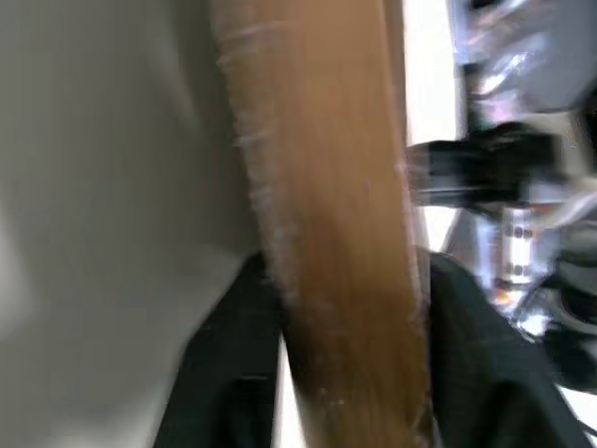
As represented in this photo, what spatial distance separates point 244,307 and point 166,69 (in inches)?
2.52

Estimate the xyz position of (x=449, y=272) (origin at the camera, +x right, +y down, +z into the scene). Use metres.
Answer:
(0.027, 0.009, 0.070)

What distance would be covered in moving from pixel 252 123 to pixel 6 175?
43 millimetres

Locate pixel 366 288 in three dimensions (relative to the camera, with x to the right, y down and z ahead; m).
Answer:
(0.011, 0.010, 0.062)

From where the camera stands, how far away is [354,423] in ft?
0.223

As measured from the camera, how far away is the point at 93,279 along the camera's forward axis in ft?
0.253

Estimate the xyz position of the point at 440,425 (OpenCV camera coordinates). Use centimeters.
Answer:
(2.4, 3.4, 6.5)

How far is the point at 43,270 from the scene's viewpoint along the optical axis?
2.76 inches

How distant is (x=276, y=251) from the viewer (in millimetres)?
65

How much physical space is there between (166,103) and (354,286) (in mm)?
65

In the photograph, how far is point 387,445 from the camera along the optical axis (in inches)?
2.65

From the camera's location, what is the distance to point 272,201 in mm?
63

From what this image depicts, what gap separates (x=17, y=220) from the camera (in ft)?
0.221

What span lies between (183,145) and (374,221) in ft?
0.189

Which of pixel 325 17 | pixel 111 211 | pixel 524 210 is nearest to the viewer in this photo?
pixel 325 17

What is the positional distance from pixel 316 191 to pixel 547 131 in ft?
0.572

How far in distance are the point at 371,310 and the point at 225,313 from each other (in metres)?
0.024

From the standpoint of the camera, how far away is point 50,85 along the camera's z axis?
0.074 meters

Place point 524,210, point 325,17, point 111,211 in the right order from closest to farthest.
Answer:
1. point 325,17
2. point 111,211
3. point 524,210

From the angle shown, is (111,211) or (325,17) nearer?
(325,17)

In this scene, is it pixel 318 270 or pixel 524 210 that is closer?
pixel 318 270

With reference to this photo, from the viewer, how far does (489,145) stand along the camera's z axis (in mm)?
193

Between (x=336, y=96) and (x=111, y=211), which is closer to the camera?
(x=336, y=96)
